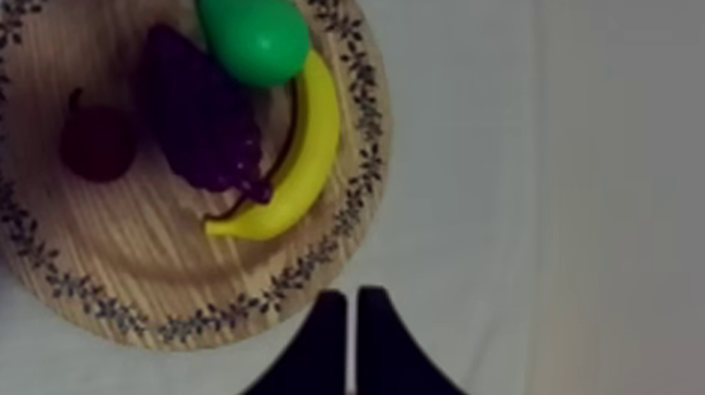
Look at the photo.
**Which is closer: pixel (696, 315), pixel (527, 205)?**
pixel (696, 315)

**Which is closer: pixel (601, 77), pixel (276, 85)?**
pixel (276, 85)

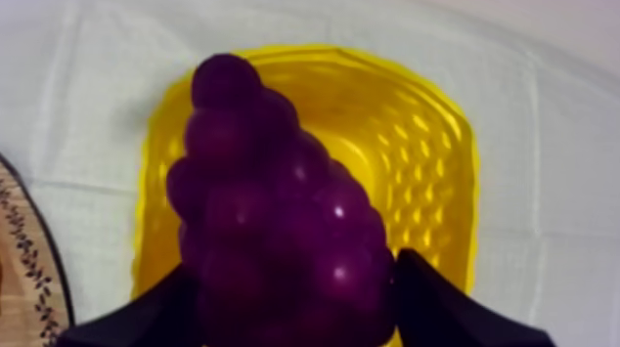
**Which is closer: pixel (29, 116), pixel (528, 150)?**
pixel (29, 116)

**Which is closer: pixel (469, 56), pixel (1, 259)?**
pixel (1, 259)

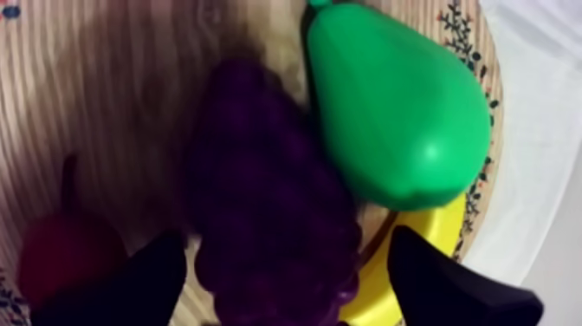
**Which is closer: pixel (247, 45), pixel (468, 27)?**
pixel (247, 45)

